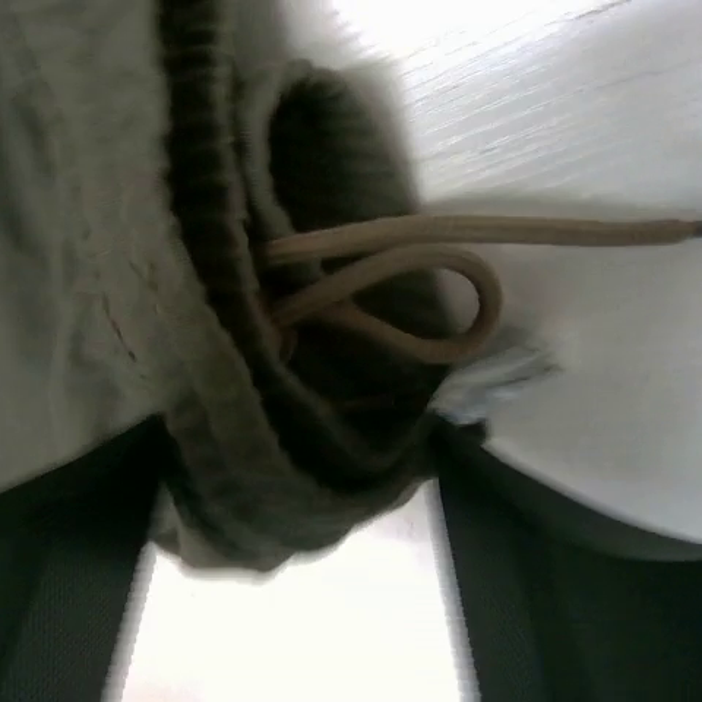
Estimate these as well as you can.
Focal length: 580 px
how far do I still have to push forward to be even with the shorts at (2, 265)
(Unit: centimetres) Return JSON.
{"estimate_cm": 5.6}
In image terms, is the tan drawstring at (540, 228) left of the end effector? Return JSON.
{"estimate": false}
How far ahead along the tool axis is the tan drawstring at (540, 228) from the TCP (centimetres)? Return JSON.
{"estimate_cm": 1.9}
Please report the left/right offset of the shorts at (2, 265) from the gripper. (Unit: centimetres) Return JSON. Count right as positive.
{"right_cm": -9.6}
